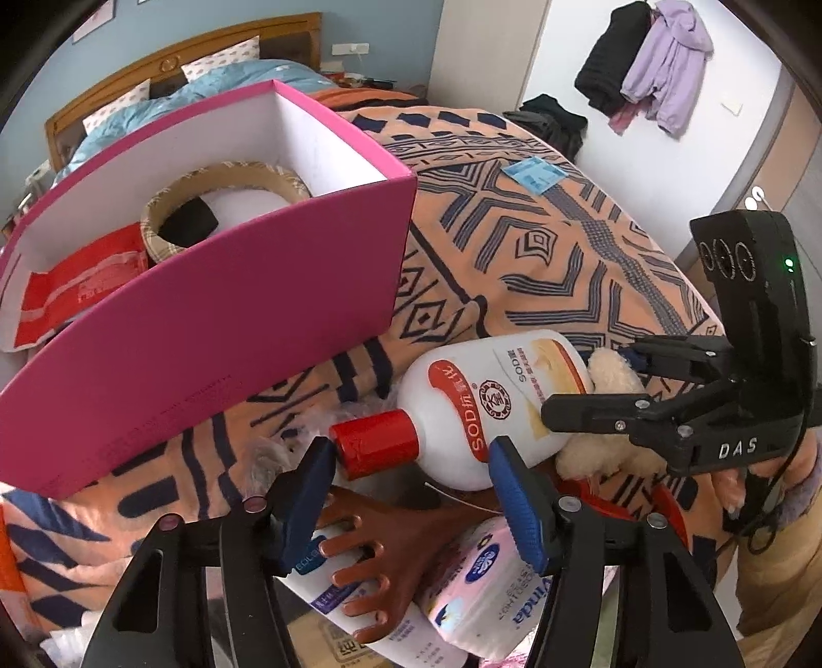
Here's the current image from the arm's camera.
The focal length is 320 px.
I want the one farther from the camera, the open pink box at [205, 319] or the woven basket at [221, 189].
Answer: That's the woven basket.
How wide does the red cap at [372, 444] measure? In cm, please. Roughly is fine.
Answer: Approximately 2 cm.
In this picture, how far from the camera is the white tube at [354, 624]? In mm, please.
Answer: 86 mm or so.
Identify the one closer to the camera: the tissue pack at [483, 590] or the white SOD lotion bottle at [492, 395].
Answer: Should be the tissue pack.
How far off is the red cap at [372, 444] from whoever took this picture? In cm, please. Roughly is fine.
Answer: That's 11 cm.
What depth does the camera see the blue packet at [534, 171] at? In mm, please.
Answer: Approximately 343 mm.
